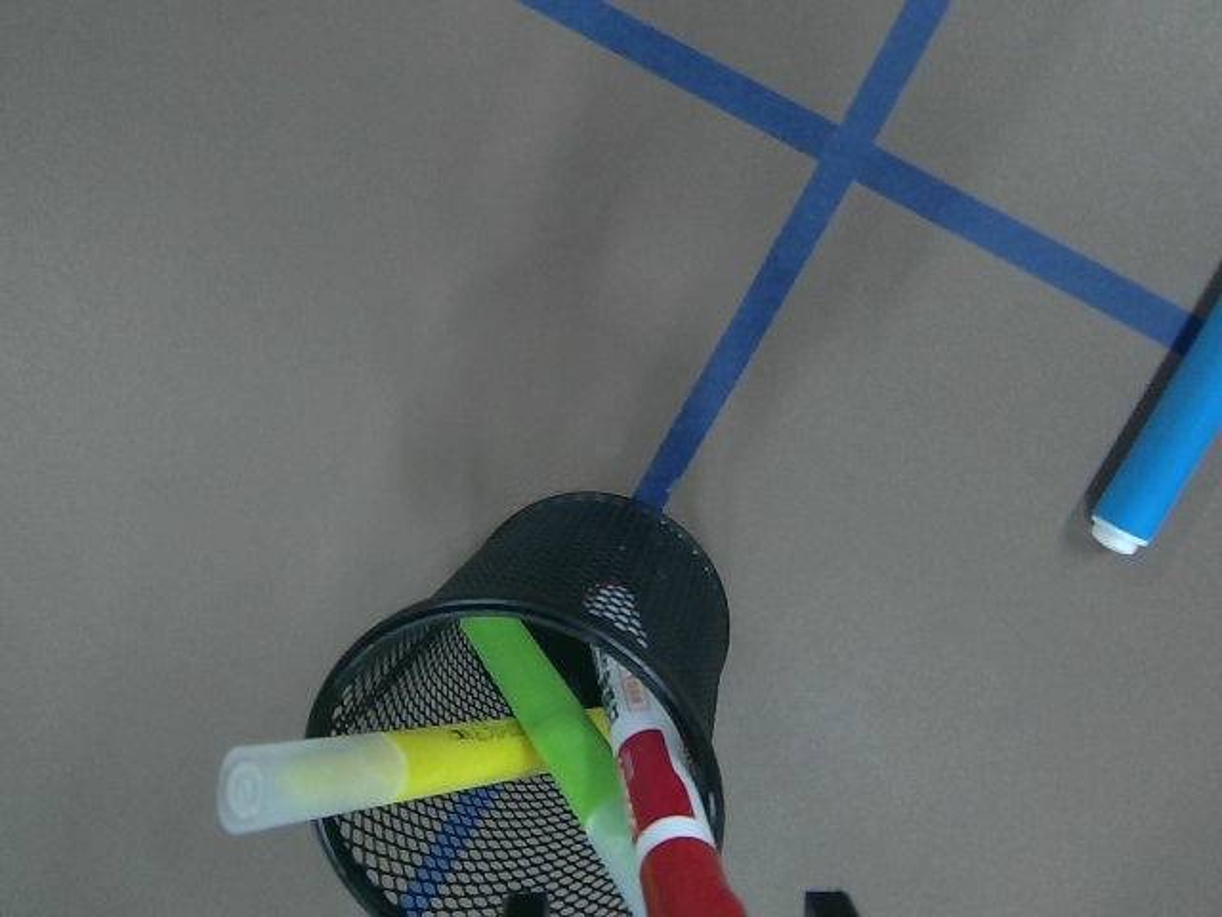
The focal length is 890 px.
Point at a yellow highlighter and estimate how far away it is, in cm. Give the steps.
Pixel: (273, 784)
Edges: (370, 733), (384, 803)
Apparent size = √((384 - 370)² + (803 - 733)²) = 71 px
Actual size ≈ 1.4 cm
Distance = focal length × actual size / apparent size = 890 × 1.4 / 71 = 17.5 cm
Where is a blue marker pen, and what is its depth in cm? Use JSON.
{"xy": [1165, 457], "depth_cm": 22.5}
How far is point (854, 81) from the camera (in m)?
0.229
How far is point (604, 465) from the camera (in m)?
0.263
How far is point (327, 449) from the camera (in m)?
0.278
